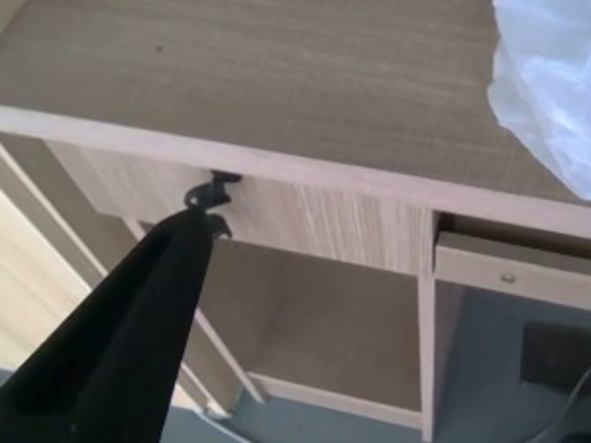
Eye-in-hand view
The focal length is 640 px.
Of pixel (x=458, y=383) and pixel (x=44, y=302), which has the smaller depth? Pixel (x=44, y=302).
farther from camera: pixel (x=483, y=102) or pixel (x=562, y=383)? Pixel (x=562, y=383).
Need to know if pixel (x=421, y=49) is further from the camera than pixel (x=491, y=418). No.
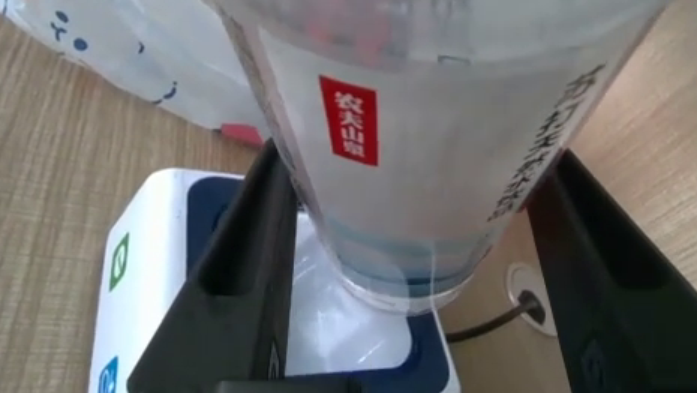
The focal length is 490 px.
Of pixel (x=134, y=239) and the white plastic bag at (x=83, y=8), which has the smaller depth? Pixel (x=134, y=239).
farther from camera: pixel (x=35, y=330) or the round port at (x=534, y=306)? The round port at (x=534, y=306).
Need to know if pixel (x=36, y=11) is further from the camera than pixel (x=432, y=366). Yes.
